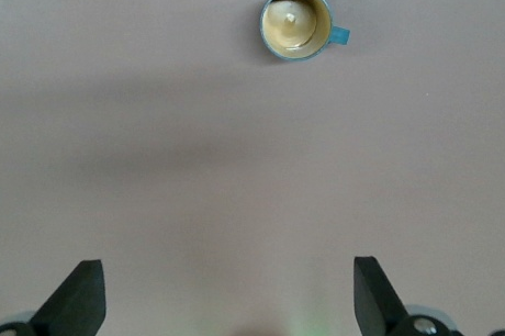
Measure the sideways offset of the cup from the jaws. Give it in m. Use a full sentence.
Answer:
The left/right displacement of the cup relative to the tool tip is 0.067 m to the right.
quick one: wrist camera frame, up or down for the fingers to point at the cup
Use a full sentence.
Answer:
To line up on the cup, the camera view shows the gripper should go up.
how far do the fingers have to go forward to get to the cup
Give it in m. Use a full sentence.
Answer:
The approach depth from the fingertips to the cup is about 0.416 m.
